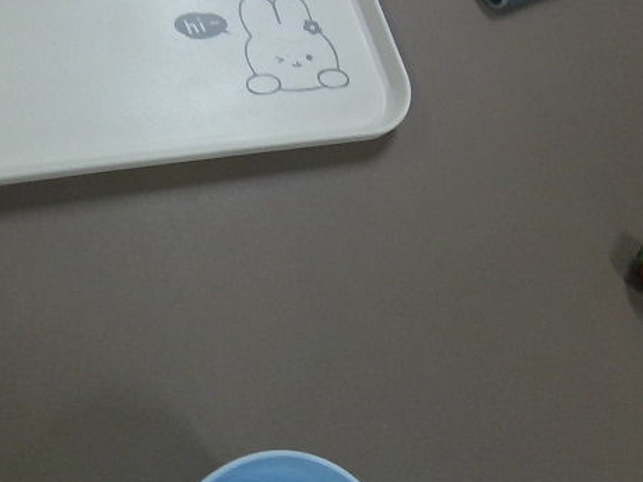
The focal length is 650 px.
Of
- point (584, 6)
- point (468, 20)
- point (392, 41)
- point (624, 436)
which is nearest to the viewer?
point (624, 436)

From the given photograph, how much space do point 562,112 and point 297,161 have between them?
18.5 centimetres

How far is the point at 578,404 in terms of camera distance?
1.102 ft

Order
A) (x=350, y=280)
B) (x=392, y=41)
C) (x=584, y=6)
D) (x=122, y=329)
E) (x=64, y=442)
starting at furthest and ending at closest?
(x=584, y=6) > (x=392, y=41) > (x=350, y=280) > (x=122, y=329) > (x=64, y=442)

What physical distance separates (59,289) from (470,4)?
12.03 inches

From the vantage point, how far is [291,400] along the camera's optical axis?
11.08 inches

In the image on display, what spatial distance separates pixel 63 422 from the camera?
0.803 ft

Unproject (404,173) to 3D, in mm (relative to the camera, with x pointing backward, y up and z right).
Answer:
(-348, 36, 44)

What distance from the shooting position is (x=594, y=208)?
1.279ft

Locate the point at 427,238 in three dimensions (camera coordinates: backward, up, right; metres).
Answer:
(-0.338, 0.002, 0.054)

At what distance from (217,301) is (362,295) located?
7.1cm

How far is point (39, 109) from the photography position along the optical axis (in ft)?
0.930

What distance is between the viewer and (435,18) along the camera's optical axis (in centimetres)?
40.0

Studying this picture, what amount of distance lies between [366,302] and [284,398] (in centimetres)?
6.2

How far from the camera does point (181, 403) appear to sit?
0.264 m

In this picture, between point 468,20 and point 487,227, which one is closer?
point 487,227

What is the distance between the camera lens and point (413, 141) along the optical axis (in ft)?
1.175

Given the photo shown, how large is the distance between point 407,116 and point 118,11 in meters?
0.163

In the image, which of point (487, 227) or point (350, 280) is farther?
point (487, 227)

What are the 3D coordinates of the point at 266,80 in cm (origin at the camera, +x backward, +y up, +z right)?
(-33.5, 8.4, -2.9)

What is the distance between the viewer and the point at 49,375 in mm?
249

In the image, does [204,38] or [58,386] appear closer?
[58,386]
